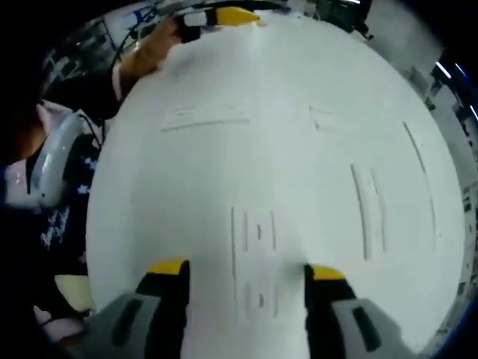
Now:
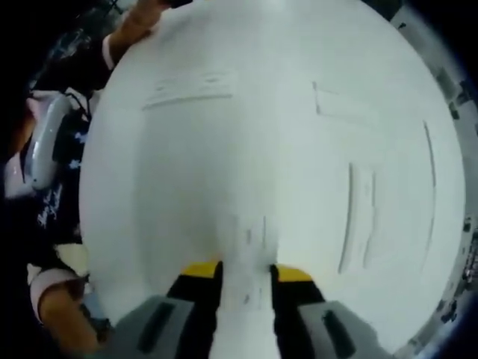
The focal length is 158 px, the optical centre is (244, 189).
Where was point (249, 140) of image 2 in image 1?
[266, 156]
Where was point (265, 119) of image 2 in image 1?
[276, 137]
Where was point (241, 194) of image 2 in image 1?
[267, 201]
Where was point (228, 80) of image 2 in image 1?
[238, 108]
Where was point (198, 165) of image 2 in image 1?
[223, 180]
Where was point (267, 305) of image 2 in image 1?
hidden
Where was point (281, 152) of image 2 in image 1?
[294, 162]
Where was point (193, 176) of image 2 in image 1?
[219, 190]
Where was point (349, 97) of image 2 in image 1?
[337, 112]
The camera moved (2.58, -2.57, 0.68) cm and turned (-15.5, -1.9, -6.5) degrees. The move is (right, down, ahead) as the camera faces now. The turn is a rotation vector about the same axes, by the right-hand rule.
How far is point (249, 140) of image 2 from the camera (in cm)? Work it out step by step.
Match in image 1: (266, 156)
Lens distortion: small
Corrected for the turn = (266, 156) rotated by (15.5, 1.9, 6.5) degrees = (280, 111)
Disparity in x = 280 - 249 = 31 px
Pixels from centre = 280 - 244 = 36 px
Depth = (focal length · move right - pixels from centre · move ahead) / disparity = (158 · 2.58 - 36 · 0.68) / 31 = (407.64 - 24.48) / 31 = 383.16 / 31 = 12.4 cm
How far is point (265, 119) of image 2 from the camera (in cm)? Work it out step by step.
Match in image 1: (276, 137)
Lens distortion: too large to triangulate
Depth by eye ≈ 11.9 cm
